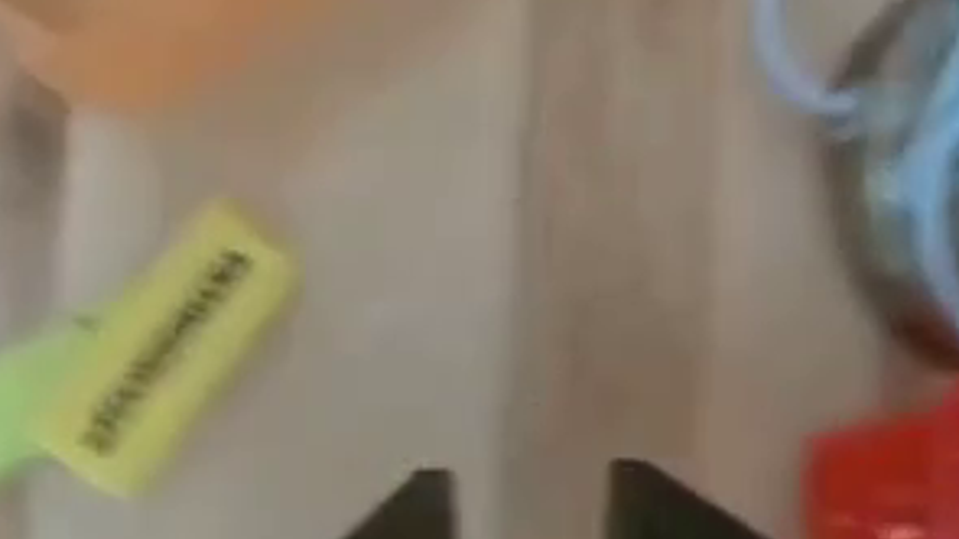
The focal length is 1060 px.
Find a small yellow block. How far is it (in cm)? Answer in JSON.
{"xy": [180, 336], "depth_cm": 18.8}
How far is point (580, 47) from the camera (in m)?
0.223
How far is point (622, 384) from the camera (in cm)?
22.0
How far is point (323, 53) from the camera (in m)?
0.207
